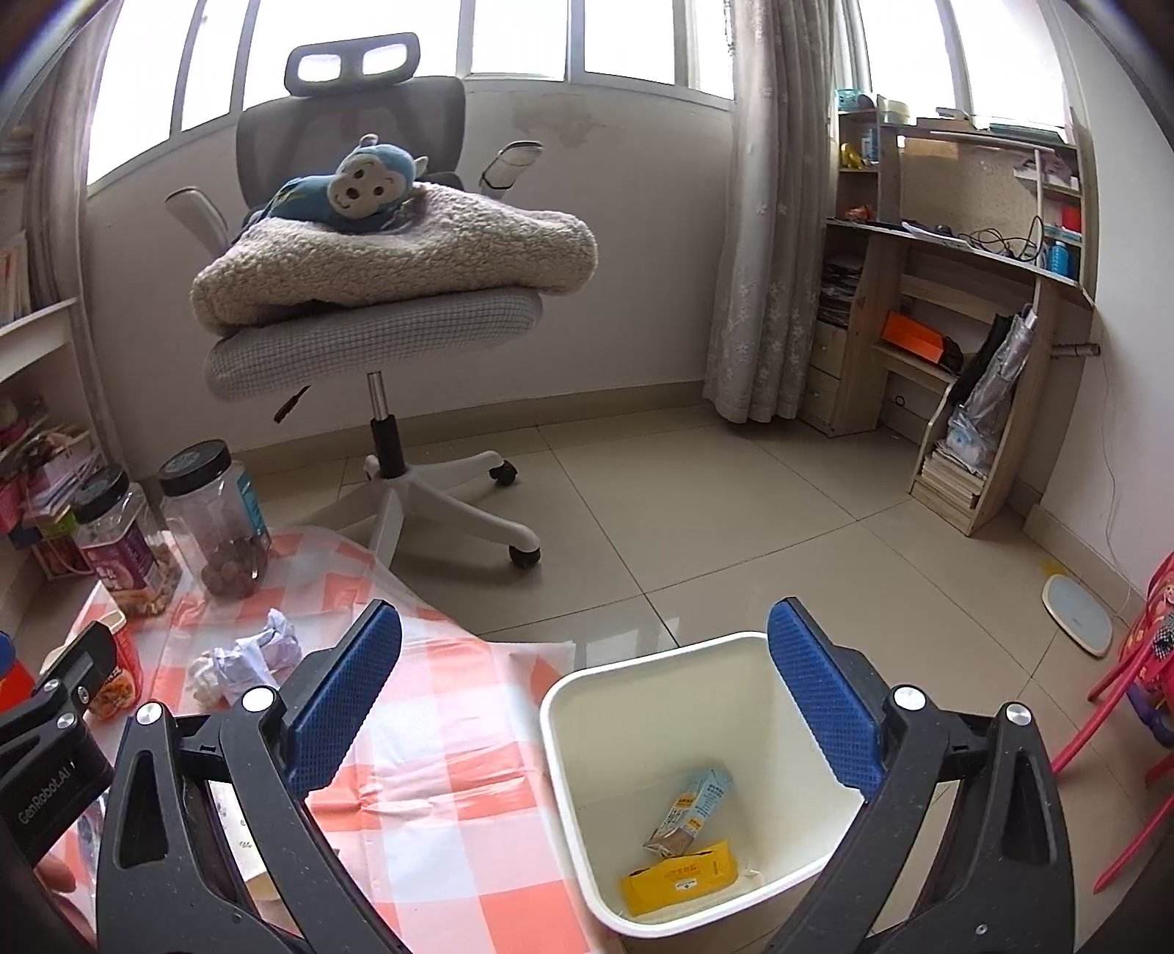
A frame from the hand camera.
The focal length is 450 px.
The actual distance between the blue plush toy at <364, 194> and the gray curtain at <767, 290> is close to 1.080 meters.
